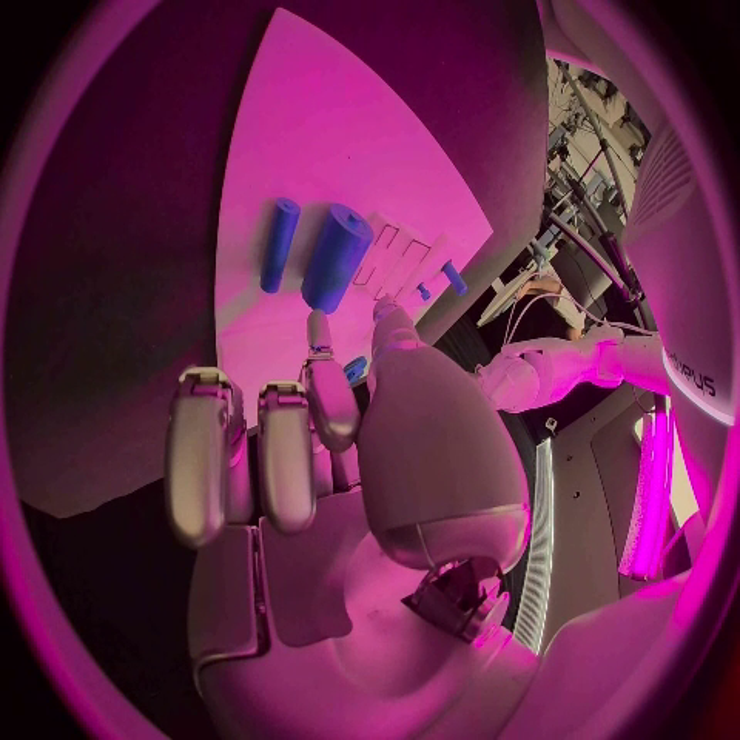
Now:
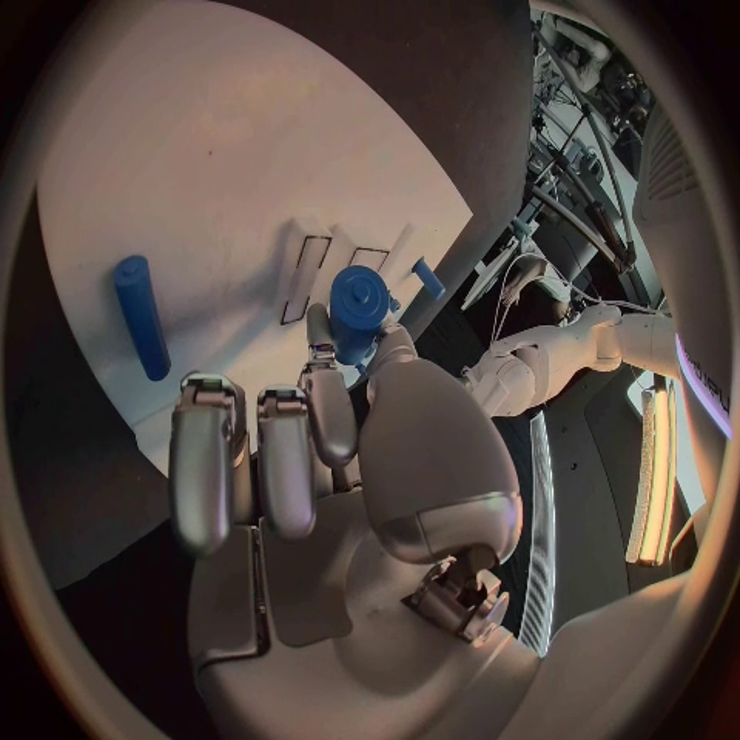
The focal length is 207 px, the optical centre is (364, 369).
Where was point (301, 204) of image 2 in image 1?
[383, 203]
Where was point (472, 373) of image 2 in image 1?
[484, 370]
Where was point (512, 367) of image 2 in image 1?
[519, 366]
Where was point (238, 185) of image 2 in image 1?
[355, 181]
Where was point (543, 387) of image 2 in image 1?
[546, 388]
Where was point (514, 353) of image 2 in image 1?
[522, 356]
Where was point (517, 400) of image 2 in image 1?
[521, 395]
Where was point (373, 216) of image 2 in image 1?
[422, 221]
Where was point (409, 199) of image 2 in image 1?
[446, 213]
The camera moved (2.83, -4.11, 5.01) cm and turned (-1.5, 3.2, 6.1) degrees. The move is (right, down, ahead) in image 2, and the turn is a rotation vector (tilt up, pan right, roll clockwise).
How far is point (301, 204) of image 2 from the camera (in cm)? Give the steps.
Match in image 1: (383, 203)
Lens distortion: too large to triangulate
Estimated depth ≈ 9.0 cm
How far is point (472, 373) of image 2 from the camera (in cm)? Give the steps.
Match in image 1: (484, 370)
Lens distortion: too large to triangulate
Estimated depth ≈ 34.9 cm
